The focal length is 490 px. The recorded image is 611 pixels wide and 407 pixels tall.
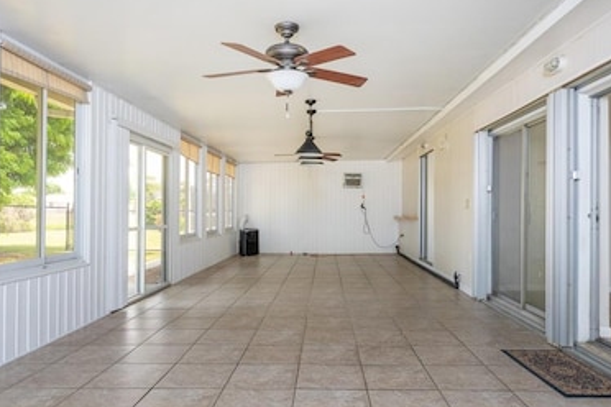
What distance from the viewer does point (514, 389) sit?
296 centimetres

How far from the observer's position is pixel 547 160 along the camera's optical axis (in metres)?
4.12

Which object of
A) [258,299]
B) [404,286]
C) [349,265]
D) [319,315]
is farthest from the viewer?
[349,265]

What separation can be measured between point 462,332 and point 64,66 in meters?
4.33

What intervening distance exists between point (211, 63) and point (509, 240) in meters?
3.62

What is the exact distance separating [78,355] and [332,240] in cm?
905

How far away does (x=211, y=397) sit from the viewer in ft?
9.13

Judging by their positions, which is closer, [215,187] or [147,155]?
[147,155]

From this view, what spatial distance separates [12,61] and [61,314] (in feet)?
6.97

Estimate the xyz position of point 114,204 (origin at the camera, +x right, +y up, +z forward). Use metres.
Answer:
(-2.11, -0.02, 5.30)

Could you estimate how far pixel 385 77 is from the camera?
5.06 meters

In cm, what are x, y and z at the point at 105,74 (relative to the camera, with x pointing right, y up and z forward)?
(-193, 123, 471)

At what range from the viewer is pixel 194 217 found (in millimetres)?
8773

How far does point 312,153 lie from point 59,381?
4532 mm

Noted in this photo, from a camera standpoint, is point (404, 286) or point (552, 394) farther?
point (404, 286)

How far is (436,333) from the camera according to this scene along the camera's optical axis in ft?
14.2

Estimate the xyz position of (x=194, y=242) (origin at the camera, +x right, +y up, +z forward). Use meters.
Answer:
(-1.97, -0.70, 8.51)

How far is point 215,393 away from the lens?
2.86 meters

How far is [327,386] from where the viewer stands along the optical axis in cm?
299

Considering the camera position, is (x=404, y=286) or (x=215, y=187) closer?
(x=404, y=286)

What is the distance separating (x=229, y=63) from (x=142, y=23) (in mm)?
1004

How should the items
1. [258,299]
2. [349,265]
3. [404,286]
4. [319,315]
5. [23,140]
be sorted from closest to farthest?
[23,140], [319,315], [258,299], [404,286], [349,265]

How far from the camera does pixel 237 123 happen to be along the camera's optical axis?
7382mm
